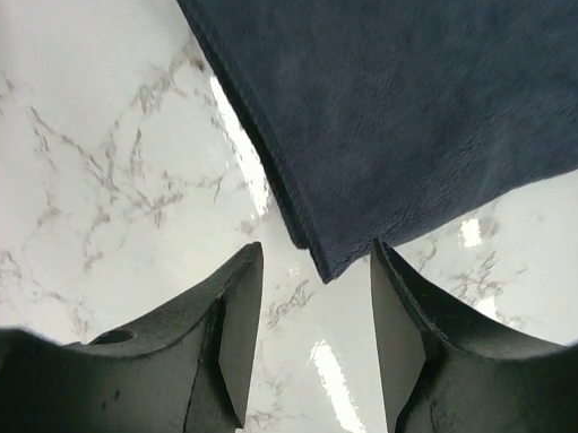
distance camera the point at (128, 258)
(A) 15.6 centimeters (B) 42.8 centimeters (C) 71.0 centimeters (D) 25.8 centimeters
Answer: D
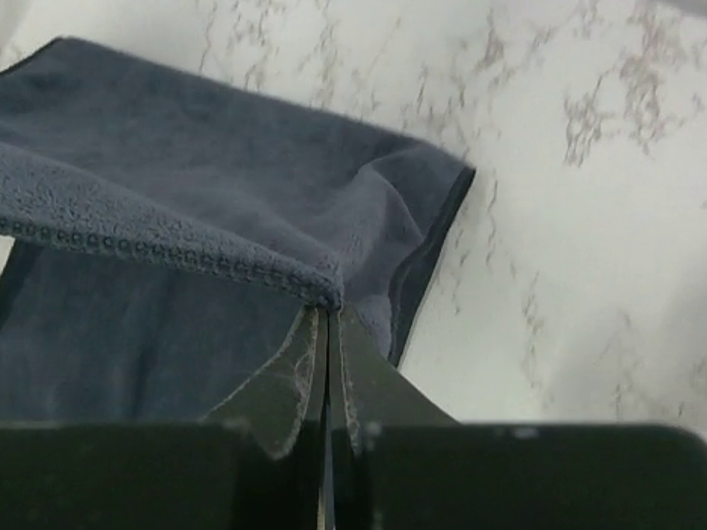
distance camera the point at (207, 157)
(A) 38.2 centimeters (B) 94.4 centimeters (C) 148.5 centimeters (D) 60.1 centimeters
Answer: A
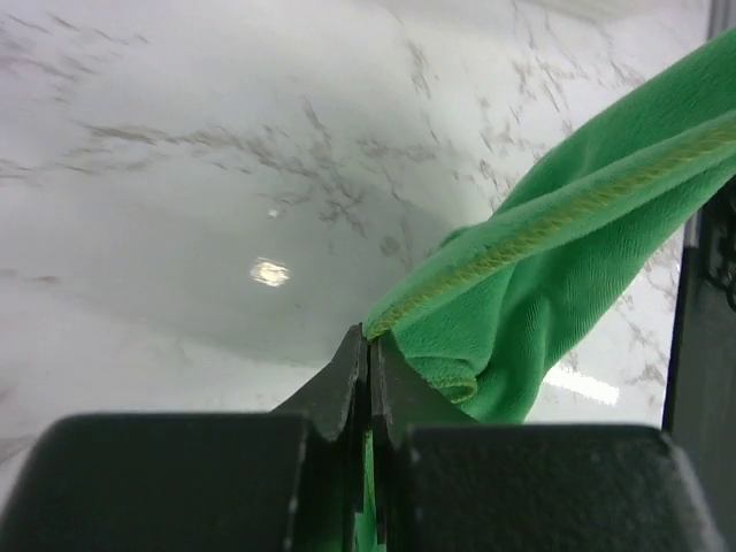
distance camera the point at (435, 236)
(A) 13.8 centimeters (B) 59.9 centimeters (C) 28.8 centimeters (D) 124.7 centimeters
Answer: C
